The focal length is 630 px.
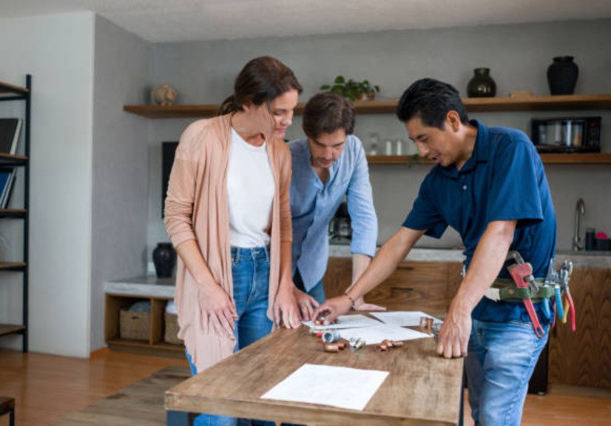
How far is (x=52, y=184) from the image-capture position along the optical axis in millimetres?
4641

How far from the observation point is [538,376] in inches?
152

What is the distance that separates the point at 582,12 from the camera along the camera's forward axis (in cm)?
433

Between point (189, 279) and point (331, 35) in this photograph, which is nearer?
point (189, 279)

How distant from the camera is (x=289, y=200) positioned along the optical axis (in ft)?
7.39

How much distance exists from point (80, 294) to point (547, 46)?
12.6ft

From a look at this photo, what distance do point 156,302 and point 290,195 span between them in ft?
8.89

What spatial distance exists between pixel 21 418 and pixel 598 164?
400cm

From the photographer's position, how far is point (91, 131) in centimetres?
457

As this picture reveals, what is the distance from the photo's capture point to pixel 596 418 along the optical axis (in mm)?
3492

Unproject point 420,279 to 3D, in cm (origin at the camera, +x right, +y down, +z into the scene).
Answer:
(77, 45, 419)

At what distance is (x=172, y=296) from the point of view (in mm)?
4676

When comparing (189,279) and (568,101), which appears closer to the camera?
(189,279)

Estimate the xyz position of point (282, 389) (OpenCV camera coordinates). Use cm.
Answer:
(-4, 33, 118)

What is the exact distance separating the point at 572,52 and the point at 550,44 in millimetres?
159

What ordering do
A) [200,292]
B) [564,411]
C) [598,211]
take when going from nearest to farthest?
[200,292] → [564,411] → [598,211]

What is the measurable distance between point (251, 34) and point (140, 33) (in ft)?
2.99

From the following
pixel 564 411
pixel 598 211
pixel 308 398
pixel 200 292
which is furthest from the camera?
pixel 598 211

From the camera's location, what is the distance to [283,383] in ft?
4.02

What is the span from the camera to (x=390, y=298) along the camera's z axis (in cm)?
423

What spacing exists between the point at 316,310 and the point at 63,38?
3.65 meters

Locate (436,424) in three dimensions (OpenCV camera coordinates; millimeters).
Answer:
(212, 344, 1020)

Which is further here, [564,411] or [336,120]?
[564,411]
